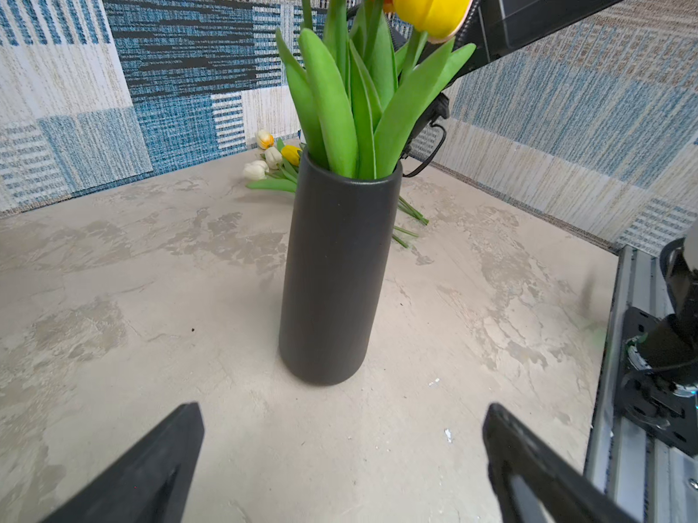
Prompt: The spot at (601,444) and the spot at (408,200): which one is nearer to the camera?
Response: the spot at (601,444)

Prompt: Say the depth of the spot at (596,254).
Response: about 56.4cm

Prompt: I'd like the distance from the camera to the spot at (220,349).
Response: about 31.6cm

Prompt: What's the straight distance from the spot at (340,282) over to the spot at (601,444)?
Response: about 32.3cm

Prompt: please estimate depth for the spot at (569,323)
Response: about 42.5cm

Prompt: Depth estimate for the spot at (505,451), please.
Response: about 8.7cm

